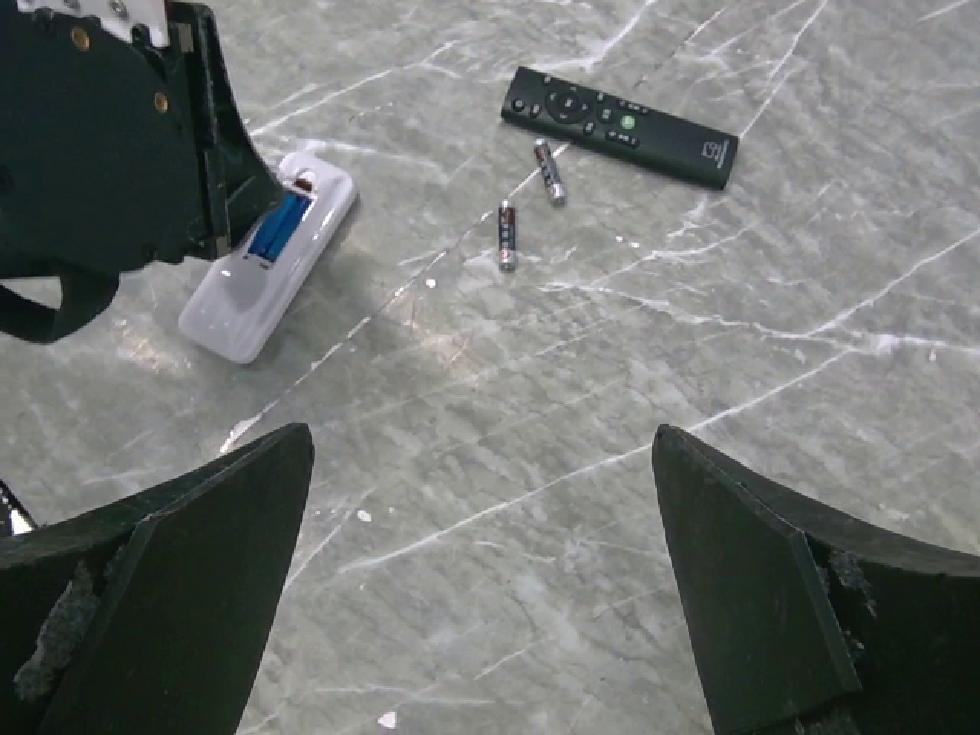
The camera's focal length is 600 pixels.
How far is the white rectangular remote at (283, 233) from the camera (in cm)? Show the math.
Physical size ≈ 12.9 cm
Edge pixels: (210, 349), (327, 164)
Size in pixels = √((327 − 210)² + (349 − 164)²) = 219 px
Depth = focal length × physical size / size in pixels = 600 × 12.9 / 219 = 35.3 cm
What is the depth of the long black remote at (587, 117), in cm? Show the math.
Physical size ≈ 14.9 cm
Edge pixels: (508, 92), (731, 164)
Size in pixels = √((731 − 508)² + (164 − 92)²) = 234 px
Depth = focal length × physical size / size in pixels = 600 × 14.9 / 234 = 38.2 cm
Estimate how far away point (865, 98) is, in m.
0.409
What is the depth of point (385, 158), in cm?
38.7
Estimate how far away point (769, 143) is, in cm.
39.8
